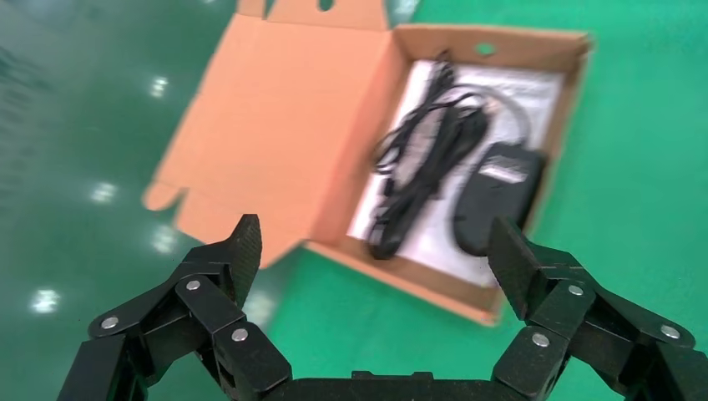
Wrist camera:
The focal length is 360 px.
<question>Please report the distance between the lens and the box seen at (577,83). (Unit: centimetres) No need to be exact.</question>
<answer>30</answer>
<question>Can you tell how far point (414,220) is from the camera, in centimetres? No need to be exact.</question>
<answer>34</answer>
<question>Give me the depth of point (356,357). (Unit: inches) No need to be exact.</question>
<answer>13</answer>
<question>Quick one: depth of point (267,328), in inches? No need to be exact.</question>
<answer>15</answer>
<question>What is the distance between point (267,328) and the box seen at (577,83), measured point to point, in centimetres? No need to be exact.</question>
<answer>37</answer>
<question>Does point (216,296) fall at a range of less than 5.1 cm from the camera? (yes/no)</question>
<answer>No.</answer>
